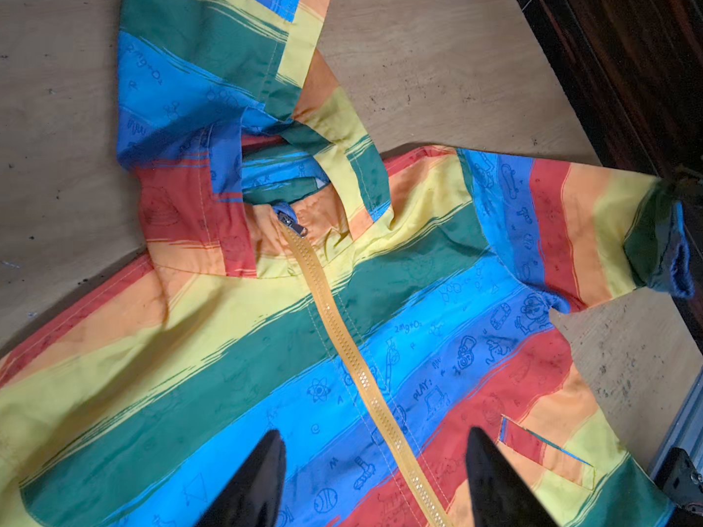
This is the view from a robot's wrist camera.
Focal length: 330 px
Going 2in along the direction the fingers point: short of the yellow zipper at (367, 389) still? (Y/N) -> Y
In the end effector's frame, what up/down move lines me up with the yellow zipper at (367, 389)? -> down 5.5in
